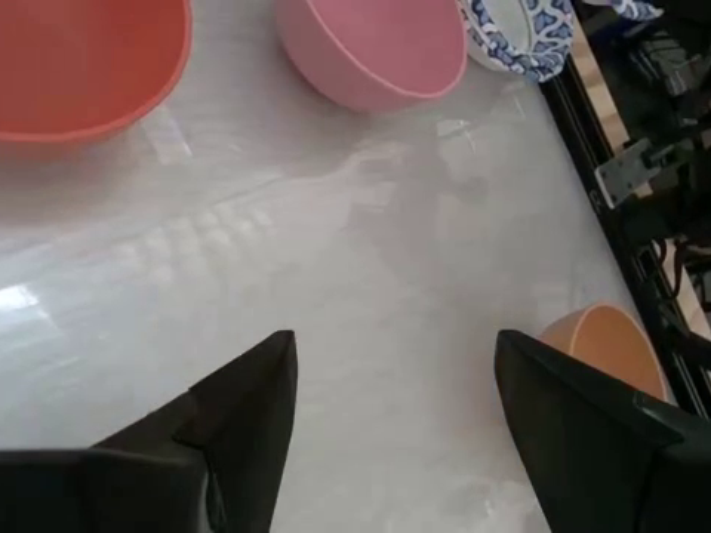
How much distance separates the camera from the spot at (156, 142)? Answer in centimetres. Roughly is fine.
28
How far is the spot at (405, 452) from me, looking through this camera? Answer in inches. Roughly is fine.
13
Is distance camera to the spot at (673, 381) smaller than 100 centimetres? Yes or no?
yes
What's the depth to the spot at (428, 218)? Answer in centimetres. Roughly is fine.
41
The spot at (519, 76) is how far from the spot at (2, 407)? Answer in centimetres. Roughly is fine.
59
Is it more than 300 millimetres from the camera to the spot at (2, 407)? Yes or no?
no
